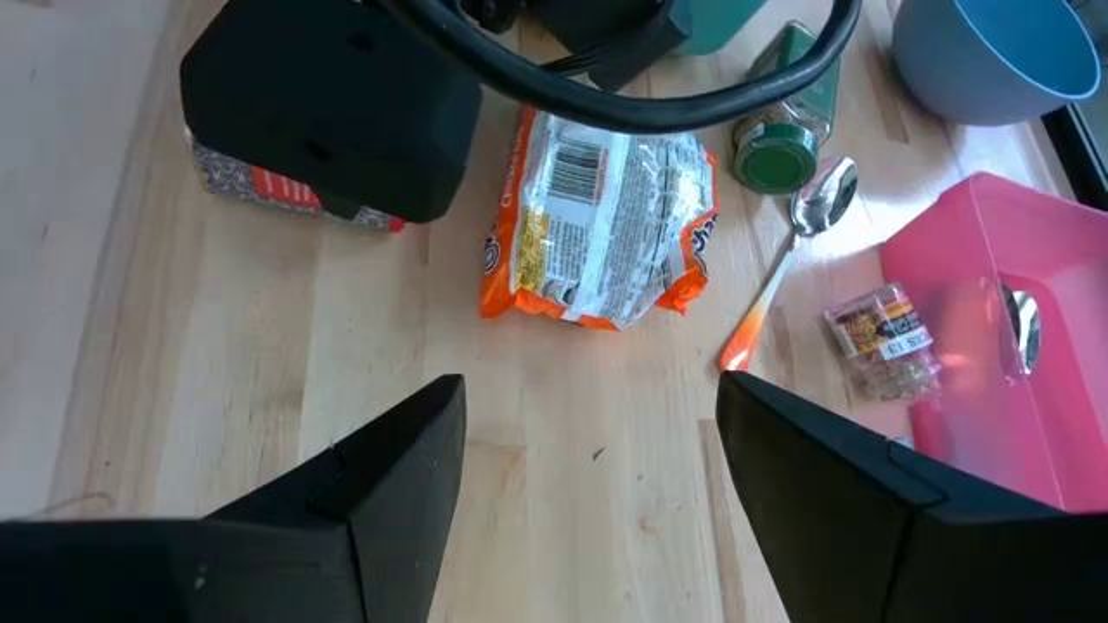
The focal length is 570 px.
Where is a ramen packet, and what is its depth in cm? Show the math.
Location: (606, 215)
Edges: (498, 211), (706, 239)
Apparent span = √((706 - 498)² + (239 - 211)²) = 210 px
Real span ≈ 10.2 cm
Distance = focal length · real span / apparent span = 570 · 10.2 / 210 = 27.7 cm
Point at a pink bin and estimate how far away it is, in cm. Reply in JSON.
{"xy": [1010, 424], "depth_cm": 27.0}
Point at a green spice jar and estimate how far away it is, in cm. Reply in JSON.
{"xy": [783, 132], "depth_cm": 31.0}
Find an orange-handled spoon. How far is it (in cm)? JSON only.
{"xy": [821, 199], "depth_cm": 33.1}
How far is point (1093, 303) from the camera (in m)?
0.41
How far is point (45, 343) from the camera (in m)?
0.20
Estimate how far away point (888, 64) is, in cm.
45.0
